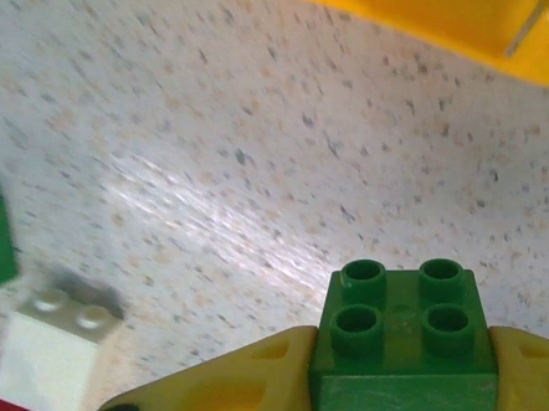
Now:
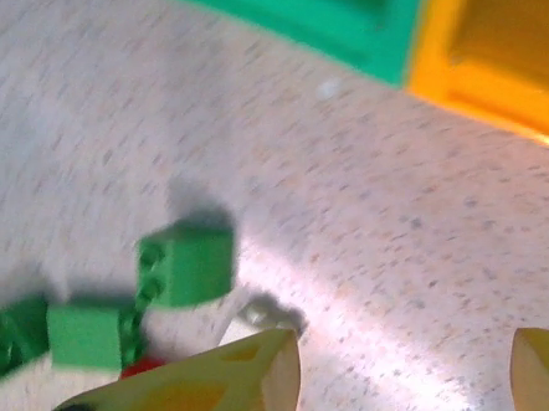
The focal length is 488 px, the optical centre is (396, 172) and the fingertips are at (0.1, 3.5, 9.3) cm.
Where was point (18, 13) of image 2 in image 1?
out of view
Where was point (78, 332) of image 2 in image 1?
out of view
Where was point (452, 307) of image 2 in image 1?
[307, 261]
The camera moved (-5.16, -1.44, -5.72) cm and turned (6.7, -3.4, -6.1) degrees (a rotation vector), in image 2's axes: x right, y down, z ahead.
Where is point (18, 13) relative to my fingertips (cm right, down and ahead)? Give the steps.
Same point in image 1: out of view, so can't triangulate
Depth: about 23.4 cm
Right of the camera: about -18.4 cm
Down from the camera: about -7.8 cm
From the fingertips = (right, down, depth) - fingertips = (-18.4, -7.8, 23.4) - (0.1, 3.5, 9.3) = (-18.5, -11.3, 14.1) cm
If I closed now, would that point be between the fingertips? no
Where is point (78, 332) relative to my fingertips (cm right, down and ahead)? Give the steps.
Same point in image 1: out of view, so can't triangulate
Depth: about 23.6 cm
Right of the camera: about -15.6 cm
Down from the camera: about 7.8 cm
From the fingertips = (right, down, depth) - fingertips = (-15.6, 7.8, 23.6) - (0.1, 3.5, 9.3) = (-15.7, 4.3, 14.3) cm
If I closed now, would that point be between the fingertips? no
